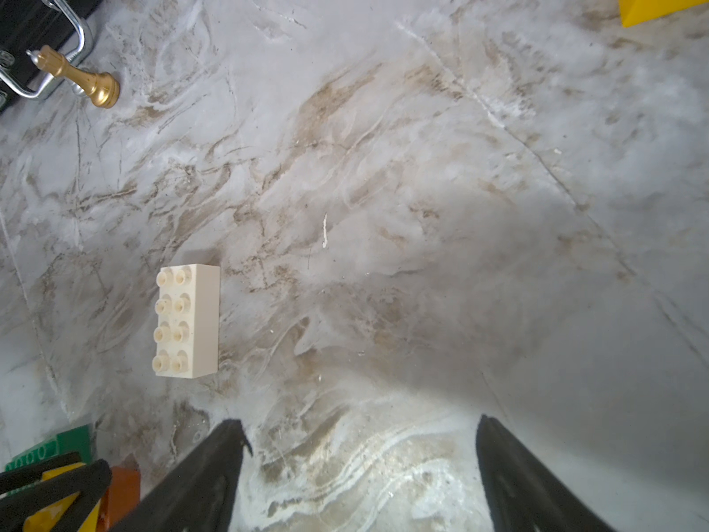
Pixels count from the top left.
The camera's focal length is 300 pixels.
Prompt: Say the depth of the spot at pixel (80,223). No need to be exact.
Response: 11 in

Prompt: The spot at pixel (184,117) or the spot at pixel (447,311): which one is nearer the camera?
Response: the spot at pixel (447,311)

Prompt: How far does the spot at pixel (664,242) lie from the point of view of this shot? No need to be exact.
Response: 4 in

